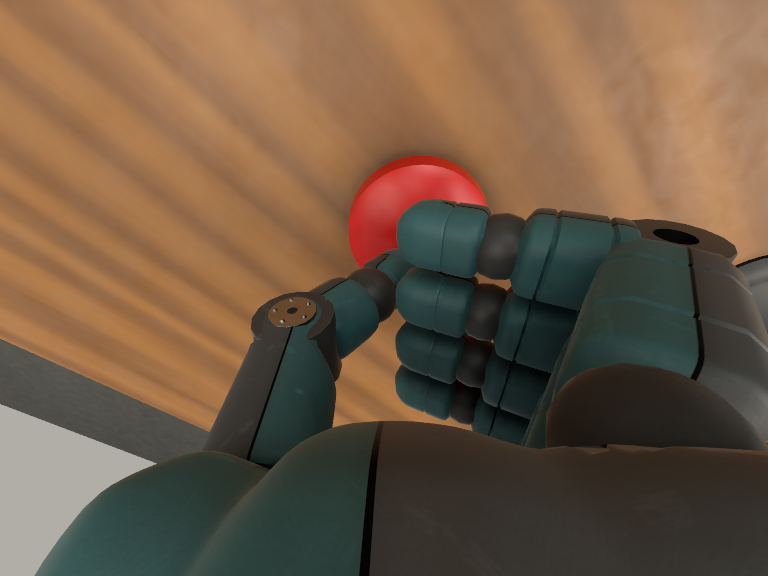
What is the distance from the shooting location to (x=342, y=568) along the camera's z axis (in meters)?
0.02

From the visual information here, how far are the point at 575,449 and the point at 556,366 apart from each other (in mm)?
57

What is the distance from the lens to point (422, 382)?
0.496 feet

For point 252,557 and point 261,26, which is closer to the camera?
point 252,557

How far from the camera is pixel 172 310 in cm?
28.0

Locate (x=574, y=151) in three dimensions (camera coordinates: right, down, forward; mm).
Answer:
(117, -84, 191)

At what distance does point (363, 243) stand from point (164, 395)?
1.056 feet

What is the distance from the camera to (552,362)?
0.11 m

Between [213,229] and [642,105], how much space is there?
28.6 cm

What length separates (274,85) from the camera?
17.8cm

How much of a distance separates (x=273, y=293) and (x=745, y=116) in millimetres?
329

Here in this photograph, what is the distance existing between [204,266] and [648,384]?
0.28 meters

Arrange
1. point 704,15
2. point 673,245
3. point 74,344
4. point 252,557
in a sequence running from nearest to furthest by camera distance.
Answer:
point 252,557 → point 673,245 → point 704,15 → point 74,344

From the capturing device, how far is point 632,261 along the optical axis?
0.07 meters

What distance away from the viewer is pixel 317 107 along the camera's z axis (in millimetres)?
183

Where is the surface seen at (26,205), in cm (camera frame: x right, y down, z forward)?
(-26.2, -6.0, 22.7)

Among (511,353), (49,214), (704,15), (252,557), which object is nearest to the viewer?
(252,557)

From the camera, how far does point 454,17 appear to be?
6.21 inches

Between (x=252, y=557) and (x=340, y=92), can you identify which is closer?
(x=252, y=557)

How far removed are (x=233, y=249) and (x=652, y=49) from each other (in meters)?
0.28

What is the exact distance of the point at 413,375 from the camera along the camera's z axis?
15.4cm

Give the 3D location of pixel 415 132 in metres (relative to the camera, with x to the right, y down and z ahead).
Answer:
(0.019, -0.095, 0.189)
